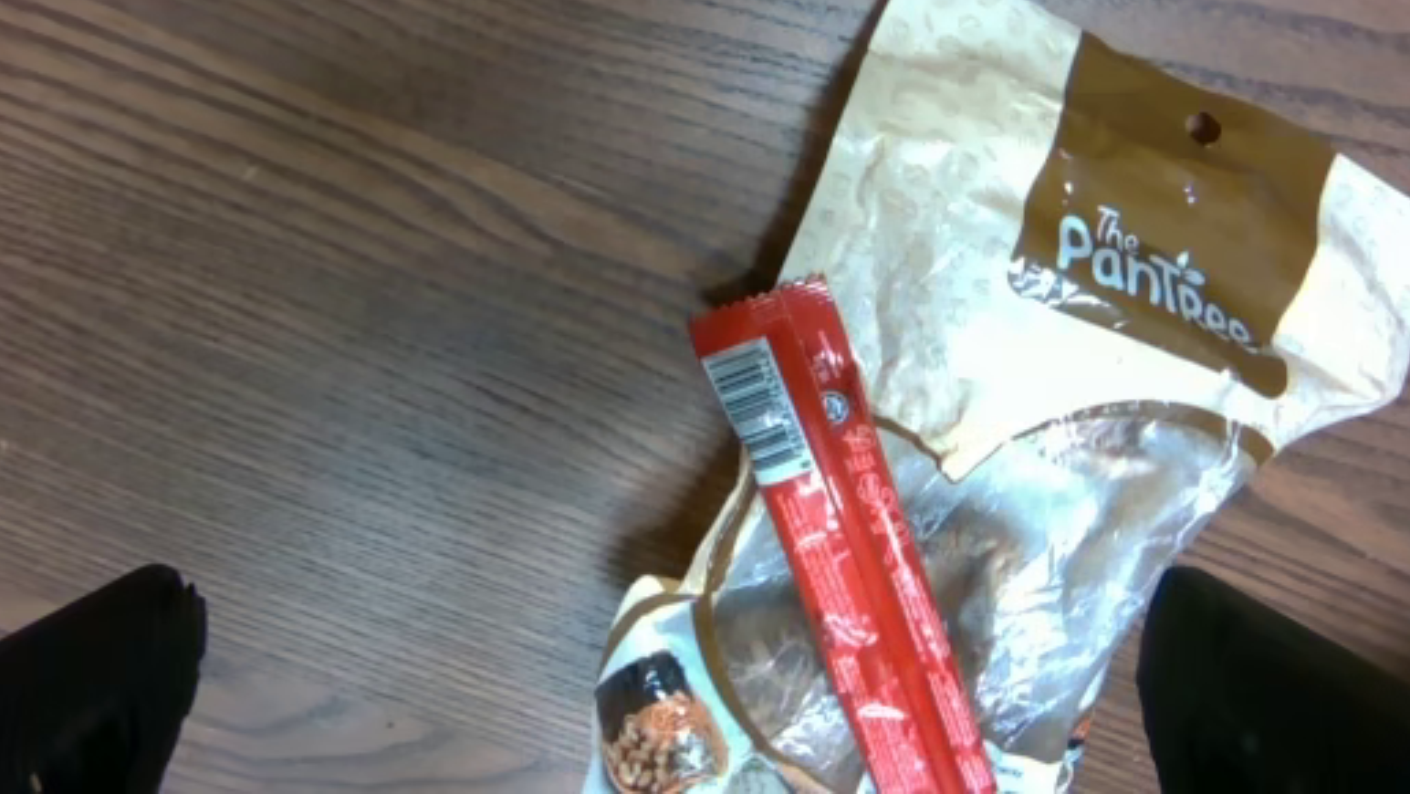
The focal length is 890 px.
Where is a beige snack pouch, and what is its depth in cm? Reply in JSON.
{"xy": [1134, 277], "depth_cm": 19.3}
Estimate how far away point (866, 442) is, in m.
0.200
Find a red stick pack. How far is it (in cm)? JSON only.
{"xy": [770, 343], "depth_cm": 20.1}
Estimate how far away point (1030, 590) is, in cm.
20.8
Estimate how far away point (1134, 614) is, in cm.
8.8
